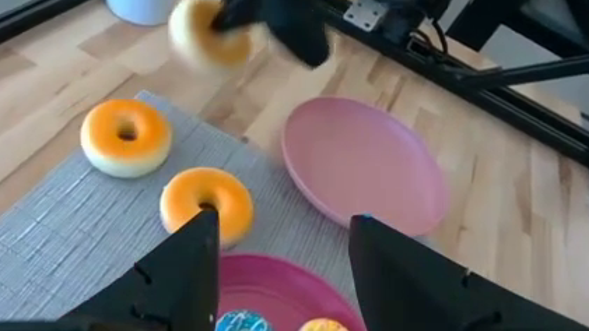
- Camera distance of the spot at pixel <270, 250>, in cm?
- around 42.2 cm
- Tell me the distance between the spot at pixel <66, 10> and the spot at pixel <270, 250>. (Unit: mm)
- around 390 mm
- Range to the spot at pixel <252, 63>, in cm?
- around 59.7 cm
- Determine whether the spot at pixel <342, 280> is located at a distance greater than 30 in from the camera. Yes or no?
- no
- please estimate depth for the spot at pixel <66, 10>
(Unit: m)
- around 0.529 m
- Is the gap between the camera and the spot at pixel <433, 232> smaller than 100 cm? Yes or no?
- yes
